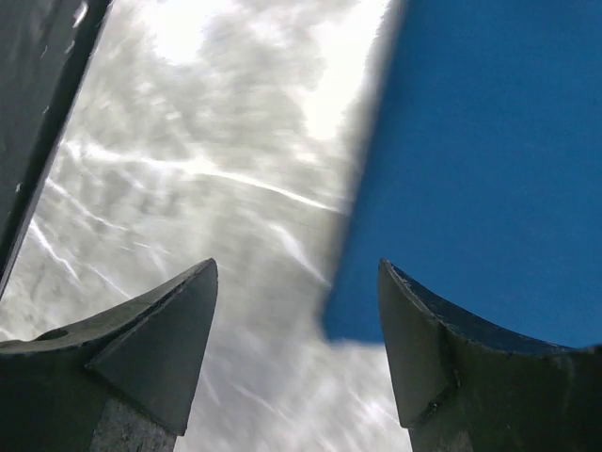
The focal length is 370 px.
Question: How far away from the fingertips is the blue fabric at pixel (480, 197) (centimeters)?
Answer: About 11.8 centimetres

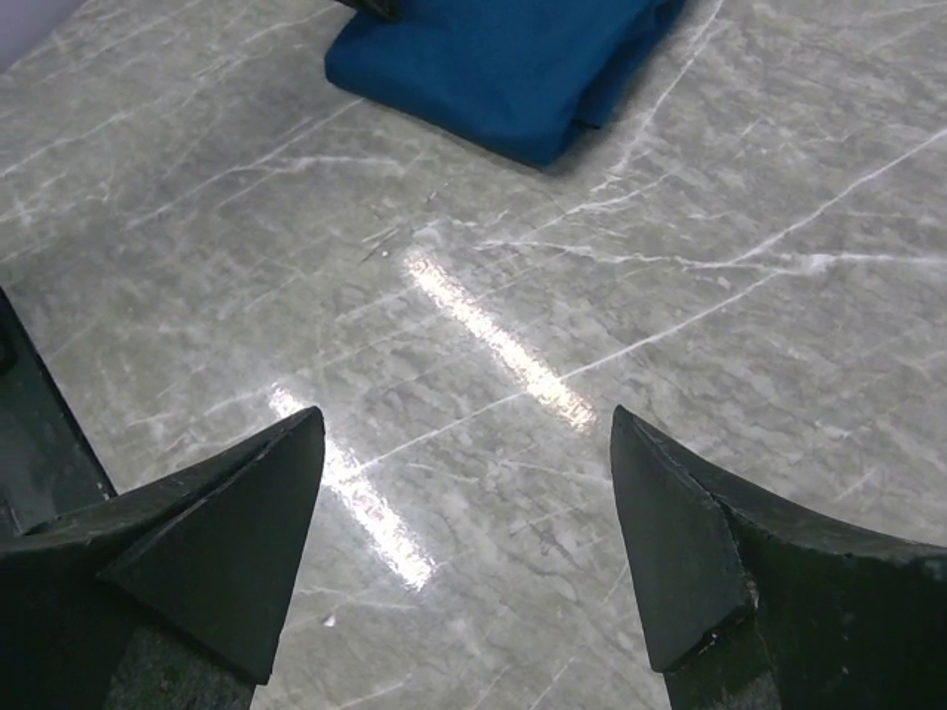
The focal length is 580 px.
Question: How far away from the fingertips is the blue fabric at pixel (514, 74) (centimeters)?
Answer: About 36.1 centimetres

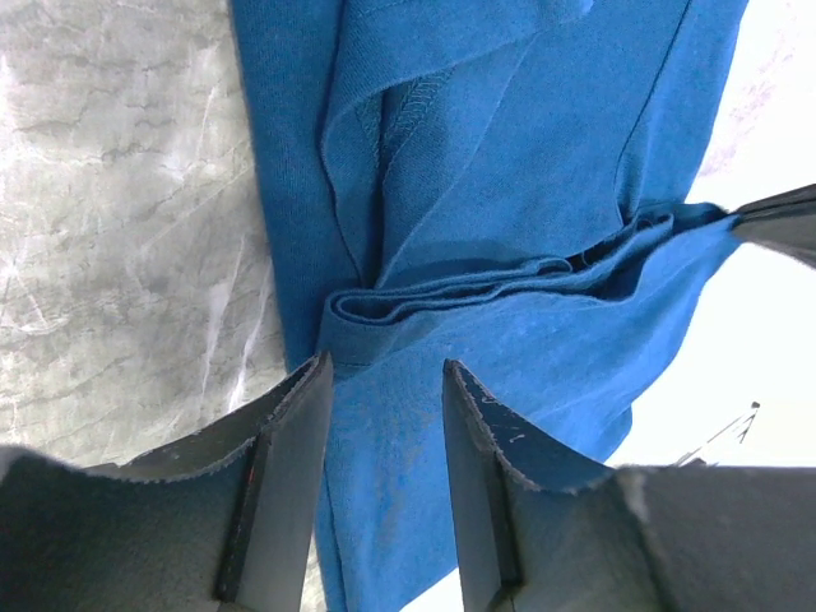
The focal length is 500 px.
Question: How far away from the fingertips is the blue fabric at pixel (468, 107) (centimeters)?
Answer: About 7.8 centimetres

